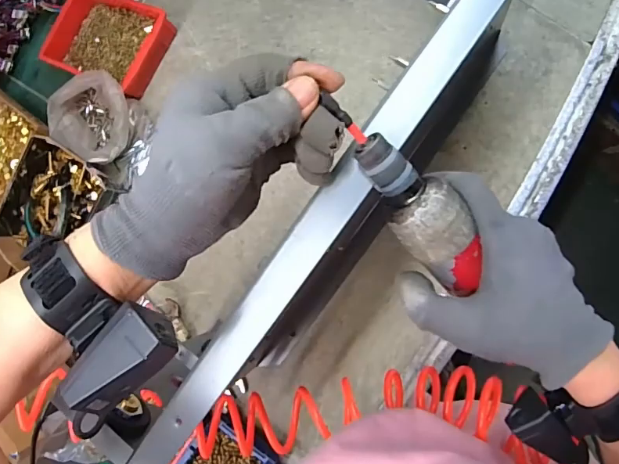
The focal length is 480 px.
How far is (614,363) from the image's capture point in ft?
0.765

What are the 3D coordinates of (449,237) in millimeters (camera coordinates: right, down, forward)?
(73, 2, 245)

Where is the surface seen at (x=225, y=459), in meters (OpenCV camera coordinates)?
(-0.109, 0.295, 0.568)

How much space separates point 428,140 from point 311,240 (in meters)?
0.338

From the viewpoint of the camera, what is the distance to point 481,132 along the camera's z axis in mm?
550

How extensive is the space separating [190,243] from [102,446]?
6.98 inches

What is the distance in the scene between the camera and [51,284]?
0.216m

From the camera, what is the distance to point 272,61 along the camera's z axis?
231 mm

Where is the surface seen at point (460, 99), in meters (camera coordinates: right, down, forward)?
(0.183, -0.163, 0.549)

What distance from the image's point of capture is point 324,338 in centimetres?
58.6

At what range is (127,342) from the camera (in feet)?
0.711

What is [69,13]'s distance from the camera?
62.1cm

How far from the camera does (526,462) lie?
0.325m

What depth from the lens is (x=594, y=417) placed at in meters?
0.246
